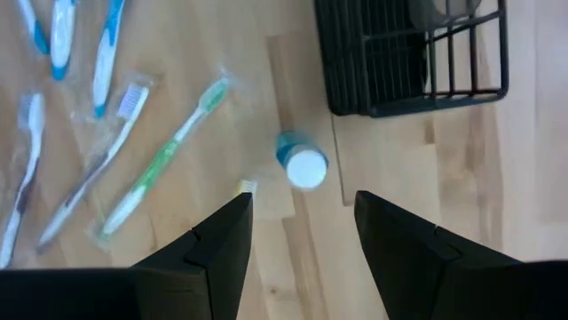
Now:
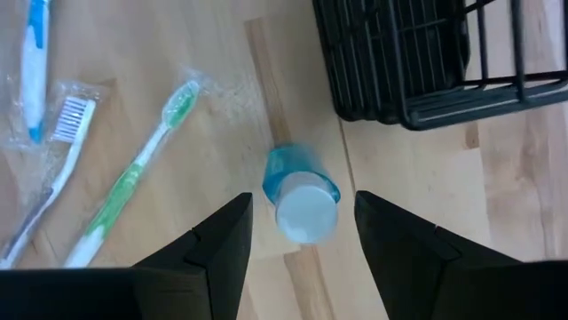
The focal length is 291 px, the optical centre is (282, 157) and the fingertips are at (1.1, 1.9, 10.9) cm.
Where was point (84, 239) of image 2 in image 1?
[129, 196]
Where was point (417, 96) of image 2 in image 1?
[389, 101]
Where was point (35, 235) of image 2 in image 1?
[89, 190]
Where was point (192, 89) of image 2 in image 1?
[224, 84]
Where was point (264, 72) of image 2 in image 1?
[278, 77]
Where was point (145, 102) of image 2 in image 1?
[187, 91]
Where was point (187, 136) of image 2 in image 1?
[216, 119]
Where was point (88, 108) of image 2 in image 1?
[143, 94]
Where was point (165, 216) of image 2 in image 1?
[193, 181]
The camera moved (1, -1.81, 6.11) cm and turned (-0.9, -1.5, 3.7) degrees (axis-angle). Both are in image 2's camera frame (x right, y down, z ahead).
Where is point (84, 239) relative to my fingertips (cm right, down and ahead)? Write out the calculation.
Same point in image 1: (129, 196)
Lens distortion: small
Corrected for the turn = (129, 196) rotated by (0.9, 1.5, -3.7) degrees = (142, 200)
Parallax in x = 142 − 84 = 58 px
Pixels from centre = 142 − 282 = -140 px
Depth = (focal length × move right − pixels from centre × move ahead) ÷ parallax = (291 × 1 − (-140) × 6.11) ÷ 58 = (291 − (-855.4)) ÷ 58 = 1146.4 ÷ 58 = 19.8 cm
Right of the camera ≈ -13.6 cm
Down from the camera ≈ 5.7 cm
Offset = (right, down, depth) − fingertips = (-13.6, 5.7, 19.8) − (1.1, 1.9, 10.9) = (-14.7, 3.8, 8.9) cm
Between the fingers? no
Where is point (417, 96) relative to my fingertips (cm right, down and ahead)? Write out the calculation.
Same point in image 1: (389, 101)
Lens distortion: small
Corrected for the turn = (389, 101) rotated by (0.9, 1.5, -3.7) degrees = (394, 89)
Parallax in x = 394 − 417 = -23 px
Pixels from centre = 394 − 282 = 112 px
Depth = (focal length × move right − pixels from centre × move ahead) ÷ parallax = (291 × 1 − 112 × 6.11) ÷ (-23) = (291 − 684.32) ÷ (-23) = -393.32 ÷ (-23) = 17.1 cm
Right of the camera = (x − centre x) × depth ÷ focal length = (417 − 282) × 17.1 ÷ 291 = 7.9 cm
Down from the camera = (y − centre y) × depth ÷ focal length = (96 − 157) × 17.1 ÷ 291 = -3.6 cm
Offset = (right, down, depth) − fingertips = (7.9, -3.6, 17.1) − (1.1, 1.9, 10.9) = (6.8, -5.5, 6.2) cm
Between the fingers? no
